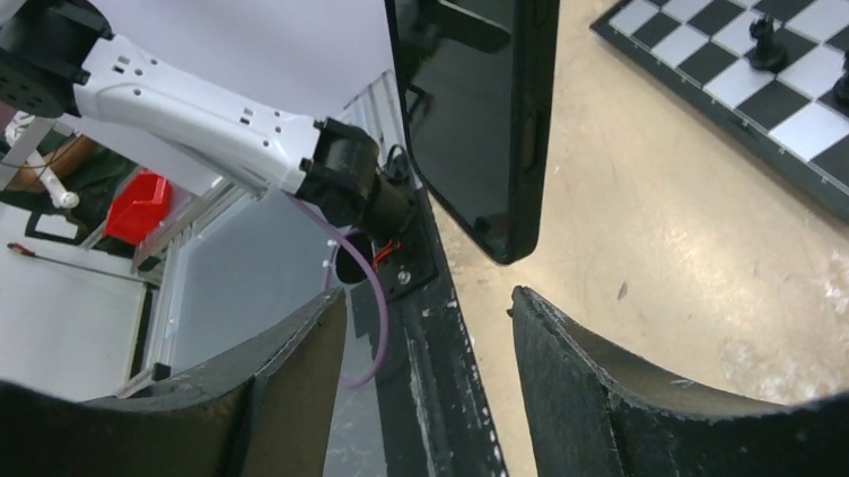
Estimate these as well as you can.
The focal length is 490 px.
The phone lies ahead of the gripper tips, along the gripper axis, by 38 mm.
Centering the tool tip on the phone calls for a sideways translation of 12 mm right.
